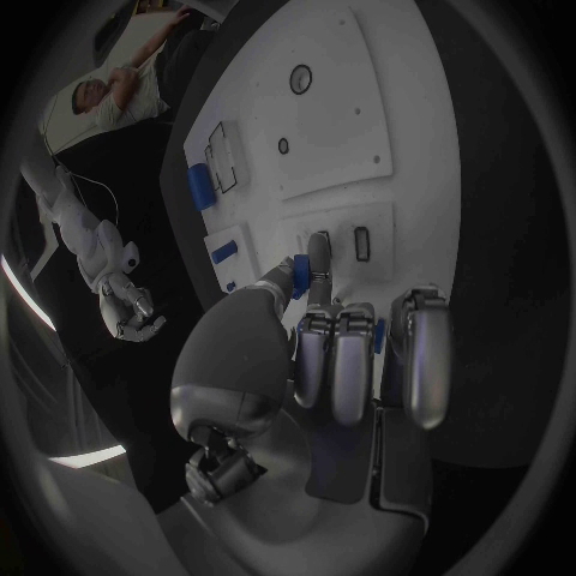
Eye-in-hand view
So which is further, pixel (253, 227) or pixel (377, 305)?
pixel (253, 227)
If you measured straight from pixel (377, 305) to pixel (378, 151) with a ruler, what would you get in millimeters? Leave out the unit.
110
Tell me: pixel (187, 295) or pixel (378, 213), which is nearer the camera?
pixel (378, 213)
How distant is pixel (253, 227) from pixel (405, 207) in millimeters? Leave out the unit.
180
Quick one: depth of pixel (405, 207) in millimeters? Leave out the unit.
99
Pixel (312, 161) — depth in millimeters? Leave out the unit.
121
